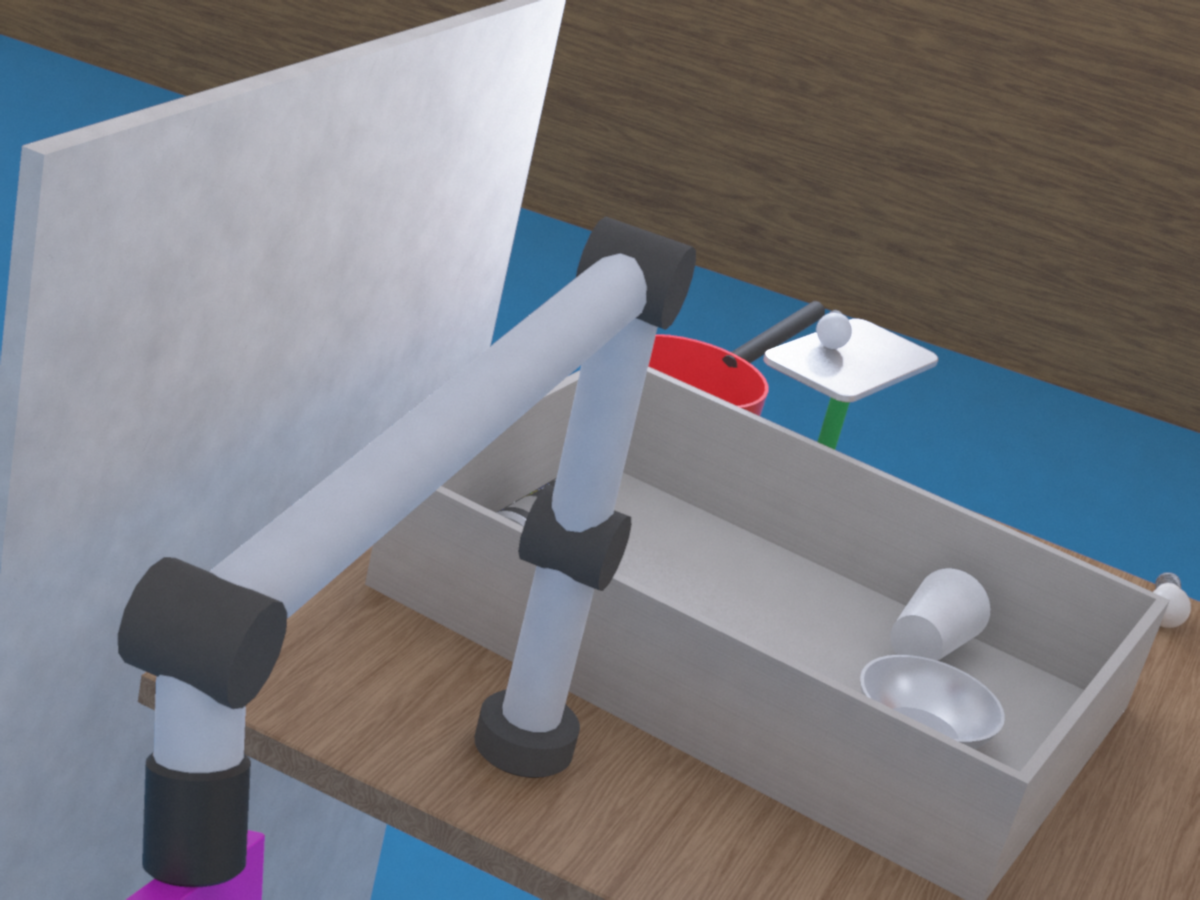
Which is further off, the cup at (941, 615) or the surface at (811, 431)? Tell me briefly. Answer: The surface at (811, 431) is the more distant one.
How far into the scene is the bulb at (834, 330), counting from the camera, in cm? Roughly is fine. Tell me briefly. Answer: The depth is 208 centimeters.
From the camera, how far is the bowl at (935, 697), in cm? Roughly is fine. Tell me briefly. Answer: Somewhere near 182 centimeters.
Depth order question: does the surface at (1021, 615) come after the surface at (715, 135) going away from the camera? Answer yes or no. Answer: no
Which object lies further away from the lens, the surface at (363, 426) or the surface at (938, 723)? Tell me briefly. Answer: The surface at (363, 426) is the farther one.
If I'm looking through this camera, how far away is the surface at (68, 713), in cm? Roughly is fine. Tell me briefly. Answer: The depth is 182 centimeters.
Tell me how far into the scene the surface at (471, 186) sits, measured from the camera. Give it in cm. Roughly is fine. Tell me briefly. Answer: Depth: 220 centimeters.
